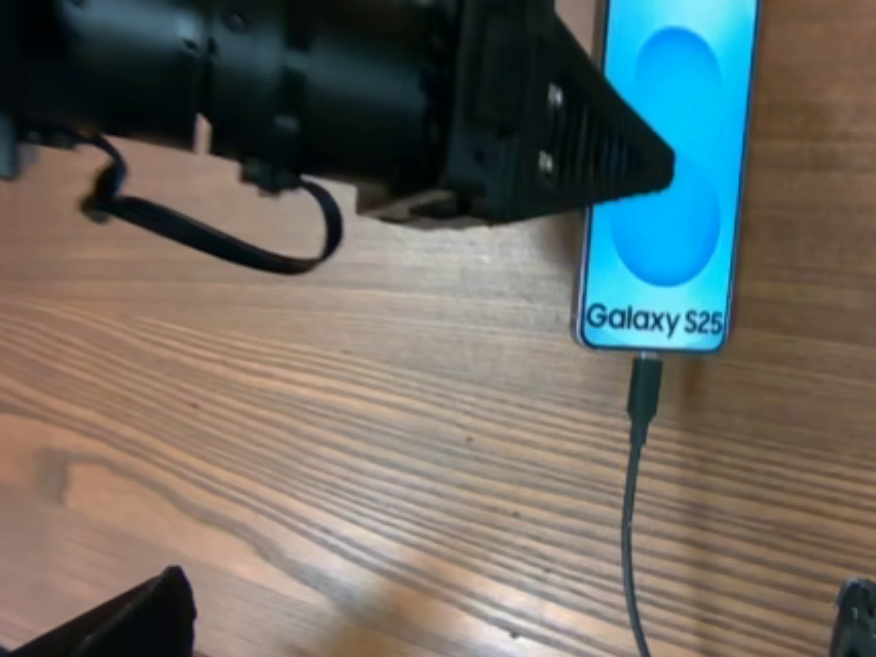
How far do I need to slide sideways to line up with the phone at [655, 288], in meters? 0.053 m right.
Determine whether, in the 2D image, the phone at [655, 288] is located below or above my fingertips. Above.
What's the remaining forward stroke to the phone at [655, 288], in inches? Approximately 6.9 in.
